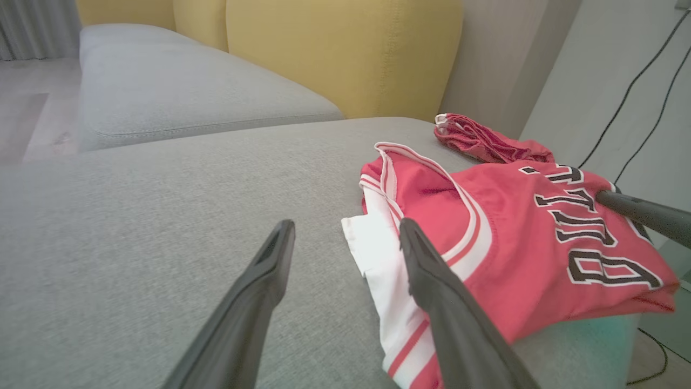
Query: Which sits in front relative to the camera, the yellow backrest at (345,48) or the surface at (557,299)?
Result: surface at (557,299)
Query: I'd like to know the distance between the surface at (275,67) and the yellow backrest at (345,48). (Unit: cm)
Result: 41.9
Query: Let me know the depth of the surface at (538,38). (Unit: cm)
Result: 64.3
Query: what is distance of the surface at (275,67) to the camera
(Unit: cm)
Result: 100.5
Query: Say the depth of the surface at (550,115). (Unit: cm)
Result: 83.9
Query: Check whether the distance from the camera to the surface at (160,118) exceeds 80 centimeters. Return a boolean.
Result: false
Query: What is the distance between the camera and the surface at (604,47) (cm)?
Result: 69.1
